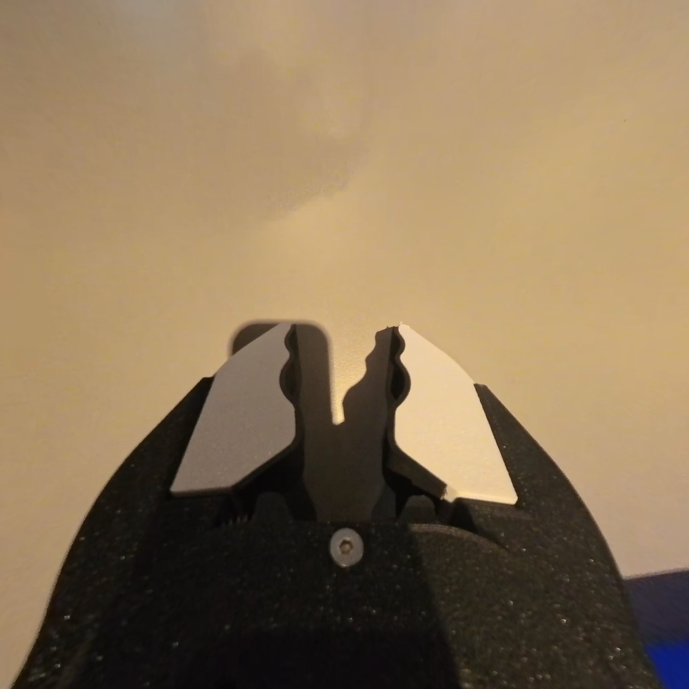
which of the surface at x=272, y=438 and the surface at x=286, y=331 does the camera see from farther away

The surface at x=286, y=331

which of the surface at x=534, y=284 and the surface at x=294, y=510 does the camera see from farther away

The surface at x=534, y=284

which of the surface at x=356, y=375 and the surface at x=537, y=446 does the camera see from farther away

The surface at x=356, y=375

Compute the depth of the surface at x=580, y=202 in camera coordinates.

Approximately 174 millimetres

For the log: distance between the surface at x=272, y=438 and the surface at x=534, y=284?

Approximately 164 millimetres

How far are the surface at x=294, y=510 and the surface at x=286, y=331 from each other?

Approximately 83 millimetres

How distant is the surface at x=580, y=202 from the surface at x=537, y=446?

Approximately 179 millimetres

